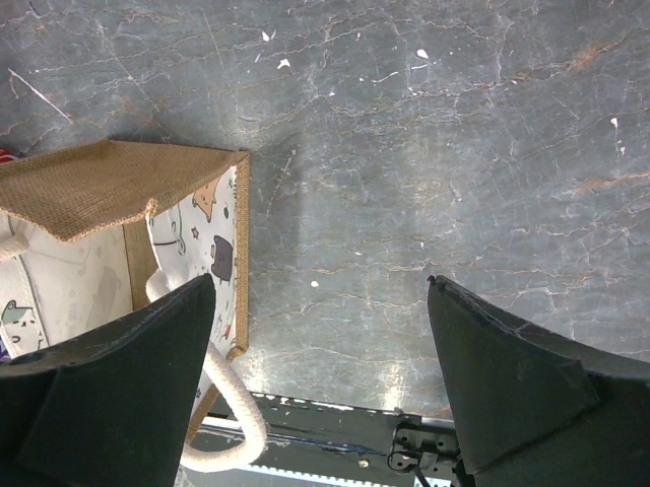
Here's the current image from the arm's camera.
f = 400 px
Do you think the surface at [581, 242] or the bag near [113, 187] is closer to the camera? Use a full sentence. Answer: Between the surface at [581, 242] and the bag near [113, 187], the lens is nearest to the bag near [113, 187].
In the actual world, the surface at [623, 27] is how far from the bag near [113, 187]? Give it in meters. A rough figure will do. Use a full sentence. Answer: The bag near [113, 187] lies at a distance from the surface at [623, 27] of about 0.40 m.
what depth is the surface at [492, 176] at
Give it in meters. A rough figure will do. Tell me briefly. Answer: The surface at [492, 176] is at a depth of 0.34 m.
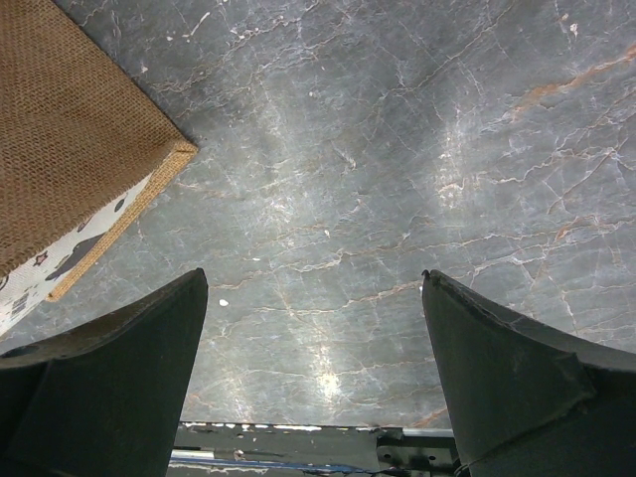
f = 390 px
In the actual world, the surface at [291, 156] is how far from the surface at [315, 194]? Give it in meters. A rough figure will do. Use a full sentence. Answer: The surface at [315, 194] lies at a distance from the surface at [291, 156] of about 0.03 m.
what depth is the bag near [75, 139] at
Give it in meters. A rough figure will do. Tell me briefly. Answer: The bag near [75, 139] is at a depth of 0.20 m.
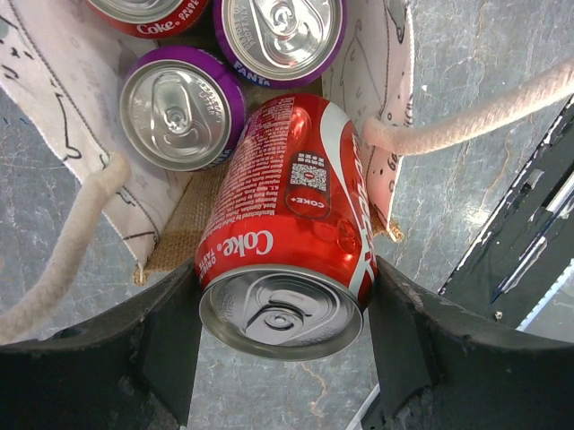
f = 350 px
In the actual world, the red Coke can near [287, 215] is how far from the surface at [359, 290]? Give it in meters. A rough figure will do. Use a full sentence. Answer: The surface at [359, 290] lies at a distance from the red Coke can near [287, 215] of about 0.03 m.
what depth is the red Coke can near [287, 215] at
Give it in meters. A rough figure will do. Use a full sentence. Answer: The red Coke can near [287, 215] is at a depth of 0.10 m.
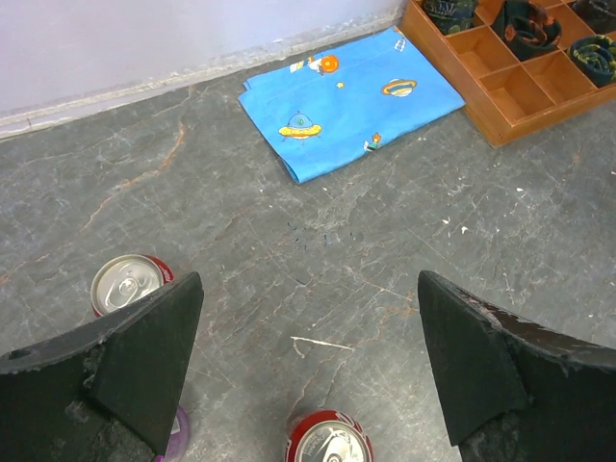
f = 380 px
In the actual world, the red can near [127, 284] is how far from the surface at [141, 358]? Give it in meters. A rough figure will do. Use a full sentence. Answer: The surface at [141, 358] lies at a distance from the red can near [127, 284] of about 0.22 m.
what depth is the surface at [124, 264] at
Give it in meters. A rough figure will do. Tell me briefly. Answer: The surface at [124, 264] is at a depth of 0.30 m.
